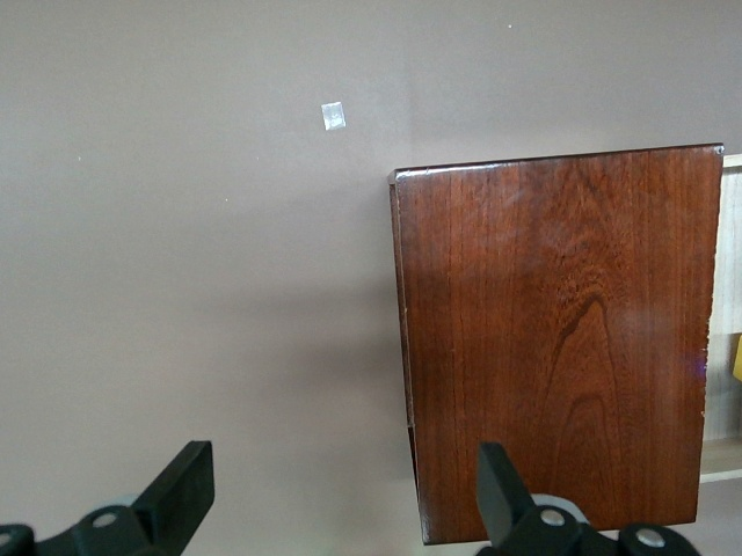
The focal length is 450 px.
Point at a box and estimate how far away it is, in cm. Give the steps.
Location: (557, 336)
Edges: (403, 357), (708, 333)
Size in pixels = √((708 - 403)² + (357 - 333)²) = 306 px
True size ≈ 25.8 cm
Distance = focal length · true size / size in pixels = 450 · 25.8 / 306 = 37.9 cm
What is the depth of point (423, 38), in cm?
51.9
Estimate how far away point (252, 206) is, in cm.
55.8
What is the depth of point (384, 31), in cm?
51.7
